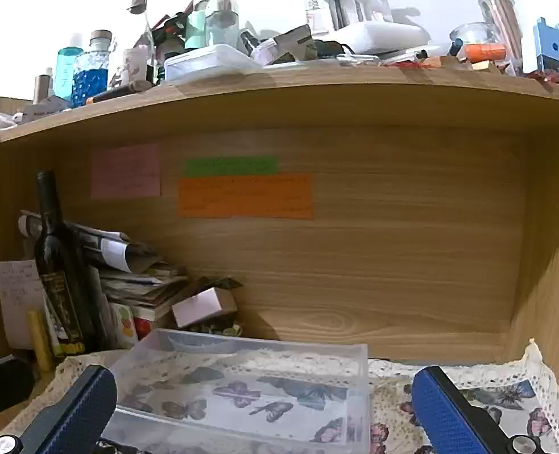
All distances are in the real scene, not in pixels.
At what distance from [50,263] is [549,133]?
2.143ft

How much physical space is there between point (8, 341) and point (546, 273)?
2.589ft

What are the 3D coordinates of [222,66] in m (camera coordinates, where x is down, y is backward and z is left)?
(-0.128, -0.254, 0.043)

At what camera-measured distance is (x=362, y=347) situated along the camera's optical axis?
35.5 cm

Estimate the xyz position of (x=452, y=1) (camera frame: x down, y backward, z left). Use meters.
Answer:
(-0.363, -0.416, -0.270)

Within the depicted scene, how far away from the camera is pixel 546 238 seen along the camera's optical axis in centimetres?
35.2

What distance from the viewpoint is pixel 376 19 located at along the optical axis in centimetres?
40.2

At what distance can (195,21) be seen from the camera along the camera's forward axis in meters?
0.413

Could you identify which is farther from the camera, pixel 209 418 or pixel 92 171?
pixel 92 171

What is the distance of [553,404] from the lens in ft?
0.871

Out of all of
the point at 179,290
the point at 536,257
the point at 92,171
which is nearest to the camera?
the point at 536,257

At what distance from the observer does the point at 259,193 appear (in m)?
0.507

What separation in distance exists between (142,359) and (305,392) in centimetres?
20.0

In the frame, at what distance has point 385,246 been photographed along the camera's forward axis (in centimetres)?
47.8

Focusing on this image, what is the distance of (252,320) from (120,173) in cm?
33.2

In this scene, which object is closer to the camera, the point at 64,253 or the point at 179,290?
the point at 64,253

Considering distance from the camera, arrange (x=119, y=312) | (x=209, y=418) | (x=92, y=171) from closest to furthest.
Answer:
(x=209, y=418), (x=119, y=312), (x=92, y=171)

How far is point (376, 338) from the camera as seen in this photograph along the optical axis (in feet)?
1.626

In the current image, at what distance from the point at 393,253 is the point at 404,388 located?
189 millimetres

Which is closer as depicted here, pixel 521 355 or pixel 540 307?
pixel 540 307

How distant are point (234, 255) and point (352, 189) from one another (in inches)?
7.90

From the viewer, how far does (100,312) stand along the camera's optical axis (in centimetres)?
43.5

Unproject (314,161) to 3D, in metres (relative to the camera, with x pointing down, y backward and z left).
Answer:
(-0.093, -0.483, -0.048)
